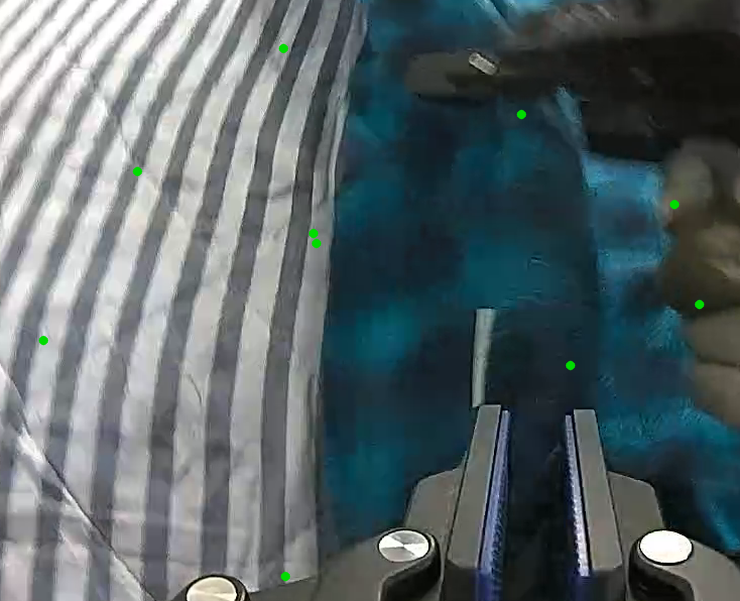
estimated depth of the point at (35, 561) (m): 0.19
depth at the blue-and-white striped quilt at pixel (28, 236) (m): 0.26
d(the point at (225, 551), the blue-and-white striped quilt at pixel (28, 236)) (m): 0.16
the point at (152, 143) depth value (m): 0.30
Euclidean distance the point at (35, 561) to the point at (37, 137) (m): 0.20
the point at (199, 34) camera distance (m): 0.35
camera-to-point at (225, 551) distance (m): 0.21
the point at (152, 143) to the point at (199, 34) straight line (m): 0.10
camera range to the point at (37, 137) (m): 0.28
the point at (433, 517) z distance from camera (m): 0.09
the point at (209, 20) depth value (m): 0.36
